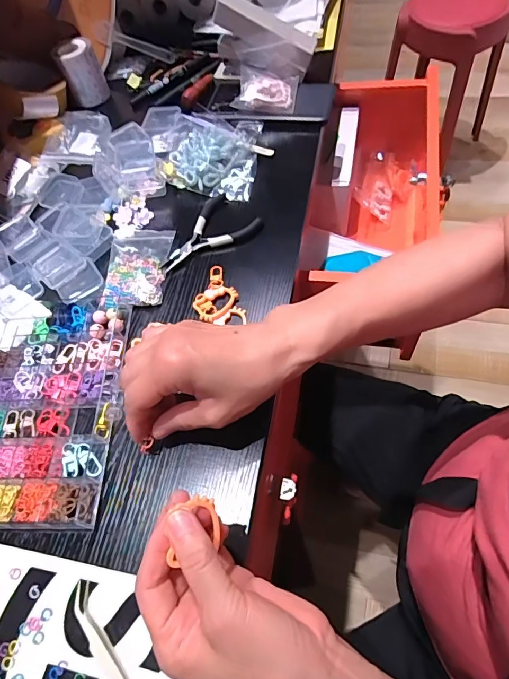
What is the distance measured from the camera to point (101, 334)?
1.292 ft

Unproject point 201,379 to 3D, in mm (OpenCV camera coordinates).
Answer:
(-36, 29, 276)

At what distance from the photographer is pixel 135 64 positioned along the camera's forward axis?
64.6 centimetres

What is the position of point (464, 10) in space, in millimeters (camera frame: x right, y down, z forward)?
(520, -807, 1116)

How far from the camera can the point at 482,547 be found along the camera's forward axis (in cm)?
31.7

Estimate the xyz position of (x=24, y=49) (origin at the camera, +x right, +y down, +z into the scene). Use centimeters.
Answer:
(-31.2, -38.5, 59.2)

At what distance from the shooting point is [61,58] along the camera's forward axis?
0.566 metres

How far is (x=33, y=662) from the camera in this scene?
26.4 centimetres

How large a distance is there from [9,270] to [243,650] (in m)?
0.436

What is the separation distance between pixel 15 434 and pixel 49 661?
17.8cm

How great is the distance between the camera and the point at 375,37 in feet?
5.950

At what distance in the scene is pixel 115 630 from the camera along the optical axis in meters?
0.268

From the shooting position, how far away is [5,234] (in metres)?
0.488

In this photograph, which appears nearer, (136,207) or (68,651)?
(68,651)

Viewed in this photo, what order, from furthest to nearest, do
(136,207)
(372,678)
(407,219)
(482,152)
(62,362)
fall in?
1. (482,152)
2. (407,219)
3. (136,207)
4. (62,362)
5. (372,678)

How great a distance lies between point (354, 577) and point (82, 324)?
33.56 inches

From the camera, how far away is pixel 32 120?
0.543 m

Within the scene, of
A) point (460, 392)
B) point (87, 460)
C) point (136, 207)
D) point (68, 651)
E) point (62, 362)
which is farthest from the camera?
point (460, 392)

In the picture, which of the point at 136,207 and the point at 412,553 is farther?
the point at 136,207

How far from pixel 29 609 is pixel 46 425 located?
0.457 ft

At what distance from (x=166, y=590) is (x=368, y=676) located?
0.125m

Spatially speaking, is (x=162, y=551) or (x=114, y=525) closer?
(x=162, y=551)

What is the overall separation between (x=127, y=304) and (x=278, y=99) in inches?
12.68
